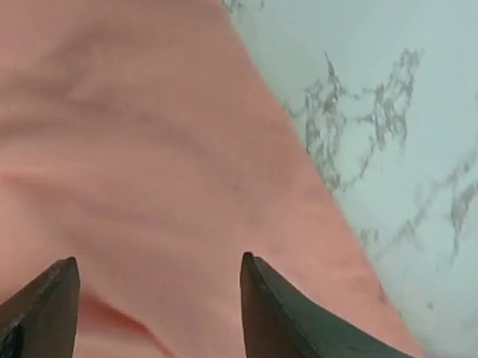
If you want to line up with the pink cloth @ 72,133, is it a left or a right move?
left
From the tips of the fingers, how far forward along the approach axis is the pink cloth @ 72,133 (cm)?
9.1
